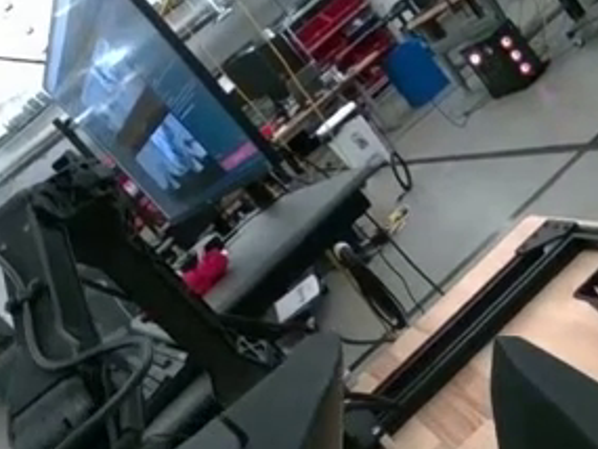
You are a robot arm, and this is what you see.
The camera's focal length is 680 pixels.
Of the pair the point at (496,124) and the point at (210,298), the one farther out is the point at (496,124).
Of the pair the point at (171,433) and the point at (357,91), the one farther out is the point at (357,91).
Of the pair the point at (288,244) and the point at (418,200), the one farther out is the point at (418,200).
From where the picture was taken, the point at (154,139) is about 4.2 feet away.
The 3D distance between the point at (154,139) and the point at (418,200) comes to 11.6 feet.
